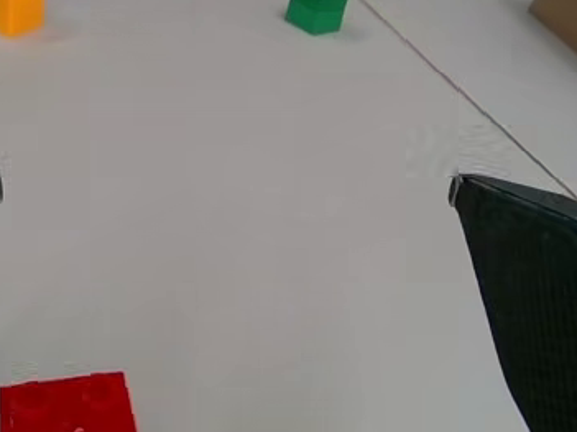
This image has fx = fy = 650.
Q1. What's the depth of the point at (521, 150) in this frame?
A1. Around 15.4 inches.

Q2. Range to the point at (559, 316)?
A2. Around 3.2 inches.

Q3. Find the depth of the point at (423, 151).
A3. Around 14.3 inches.

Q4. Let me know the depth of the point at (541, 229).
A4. Around 3.3 inches.

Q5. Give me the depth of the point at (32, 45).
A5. Around 14.1 inches.

